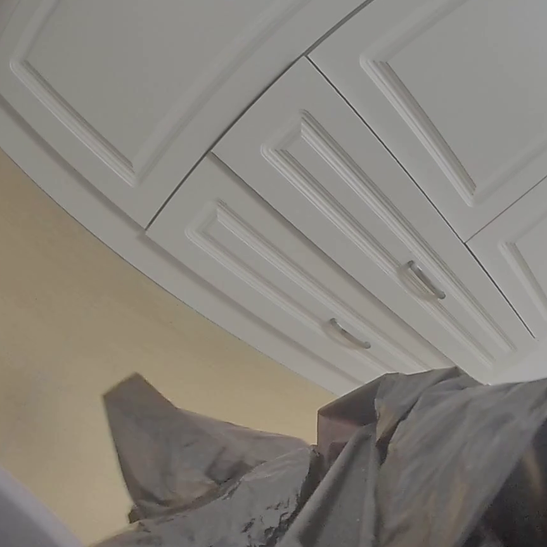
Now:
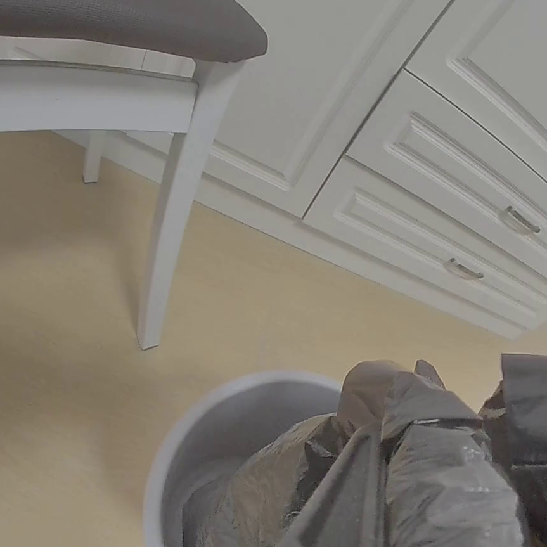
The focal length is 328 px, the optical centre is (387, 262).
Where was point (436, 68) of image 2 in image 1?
[345, 65]
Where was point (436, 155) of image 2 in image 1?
[326, 176]
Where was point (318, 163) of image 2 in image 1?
[176, 157]
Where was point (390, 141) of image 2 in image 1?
[270, 146]
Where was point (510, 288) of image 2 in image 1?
[402, 365]
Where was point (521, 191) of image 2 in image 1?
[427, 243]
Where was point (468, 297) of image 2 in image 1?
[349, 371]
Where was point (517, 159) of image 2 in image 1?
[427, 201]
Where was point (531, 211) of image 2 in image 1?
[437, 271]
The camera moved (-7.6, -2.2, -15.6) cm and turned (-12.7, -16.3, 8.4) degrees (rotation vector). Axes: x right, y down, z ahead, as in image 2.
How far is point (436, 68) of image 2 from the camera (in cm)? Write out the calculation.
In image 1: (345, 65)
Lens distortion: too large to triangulate
Depth ≈ 49.0 cm
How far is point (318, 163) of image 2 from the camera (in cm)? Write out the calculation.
In image 1: (176, 157)
Lens distortion: too large to triangulate
Depth ≈ 59.6 cm
